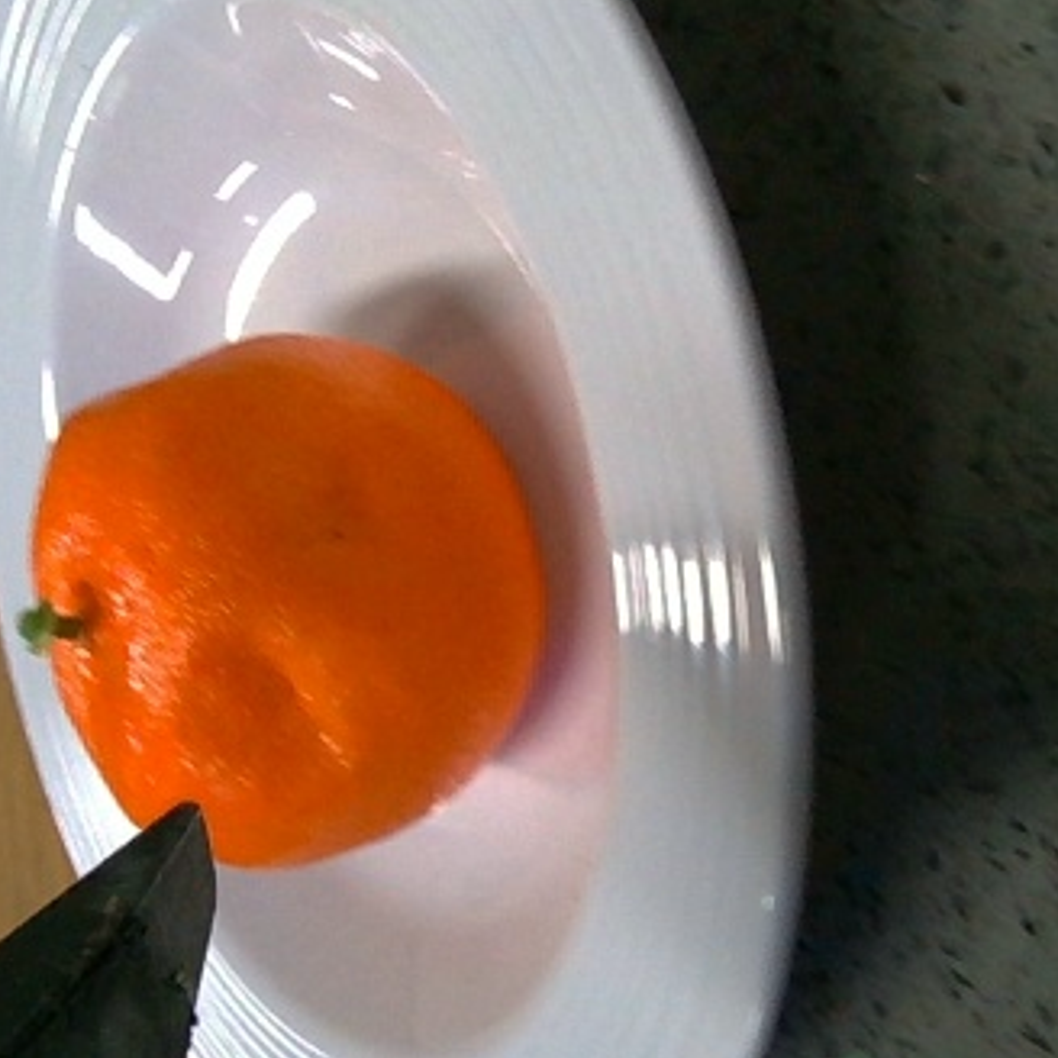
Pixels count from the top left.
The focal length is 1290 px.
Q1. Pushing it away from the image centre, which direction does the orange @ <288, 624> go: left or right?
A1. left

Q2. Which of the image's two halves, left or right, should you print if you want the part of the plate @ <317, 75> out of the print?
A2. right

